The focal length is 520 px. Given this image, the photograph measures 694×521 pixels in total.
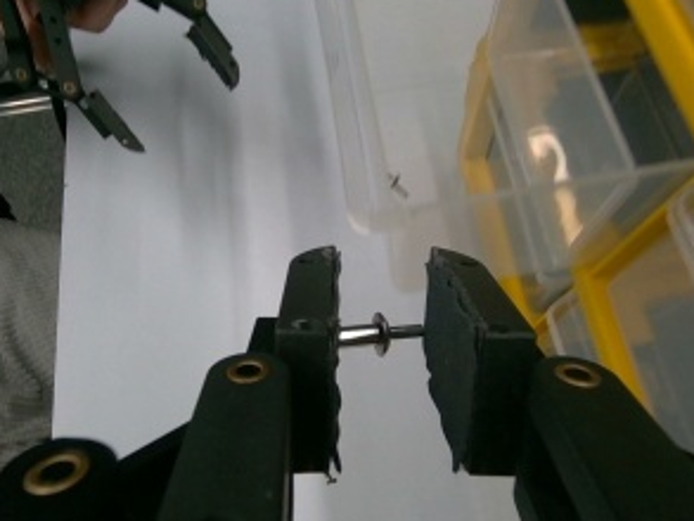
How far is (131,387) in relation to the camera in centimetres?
32.6

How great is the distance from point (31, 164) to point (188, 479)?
1.402 metres

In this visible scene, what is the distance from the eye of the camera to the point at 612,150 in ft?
0.515

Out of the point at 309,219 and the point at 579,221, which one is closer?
the point at 579,221

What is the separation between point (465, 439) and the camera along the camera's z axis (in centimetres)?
8.0

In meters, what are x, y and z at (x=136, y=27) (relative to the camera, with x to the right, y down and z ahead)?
(-0.187, -0.207, 0.445)

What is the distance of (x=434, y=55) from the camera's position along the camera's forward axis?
0.250m

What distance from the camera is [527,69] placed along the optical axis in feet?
0.692

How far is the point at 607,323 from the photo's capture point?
20.3 centimetres

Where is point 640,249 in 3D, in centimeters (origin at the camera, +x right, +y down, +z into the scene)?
(10.2, -0.4, 18.2)

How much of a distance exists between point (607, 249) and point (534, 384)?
5.65 inches

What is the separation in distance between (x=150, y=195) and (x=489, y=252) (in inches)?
11.10

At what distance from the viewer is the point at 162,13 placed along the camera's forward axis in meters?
0.452

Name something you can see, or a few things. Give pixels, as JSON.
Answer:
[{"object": "small metal screw", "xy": [377, 332]}, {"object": "clear drawer", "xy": [358, 119]}]

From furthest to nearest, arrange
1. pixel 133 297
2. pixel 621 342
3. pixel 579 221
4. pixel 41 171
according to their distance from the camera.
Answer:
pixel 41 171, pixel 133 297, pixel 621 342, pixel 579 221

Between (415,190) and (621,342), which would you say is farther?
(415,190)

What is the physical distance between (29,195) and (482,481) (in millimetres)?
1232

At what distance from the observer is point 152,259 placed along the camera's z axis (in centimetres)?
36.0
